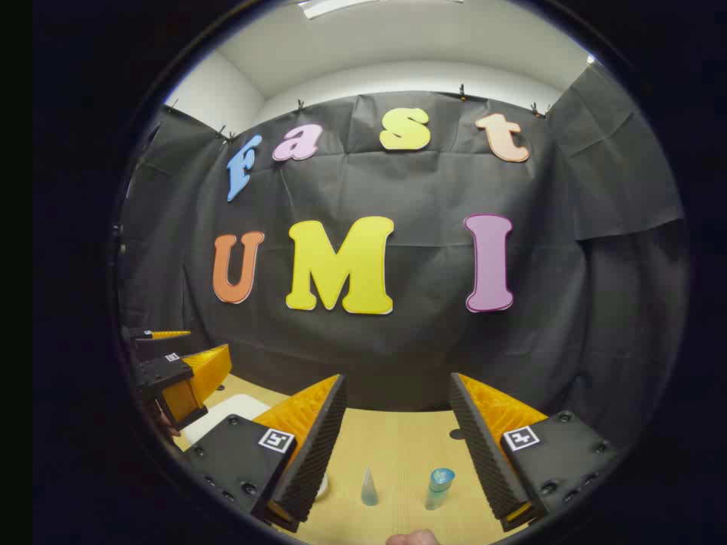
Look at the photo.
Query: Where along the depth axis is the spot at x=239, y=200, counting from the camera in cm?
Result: 96.0 centimeters
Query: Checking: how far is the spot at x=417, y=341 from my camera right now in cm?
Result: 71.2 centimeters
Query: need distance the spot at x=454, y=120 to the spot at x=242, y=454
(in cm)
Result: 108.3 centimeters
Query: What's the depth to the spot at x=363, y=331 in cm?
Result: 75.2 centimeters
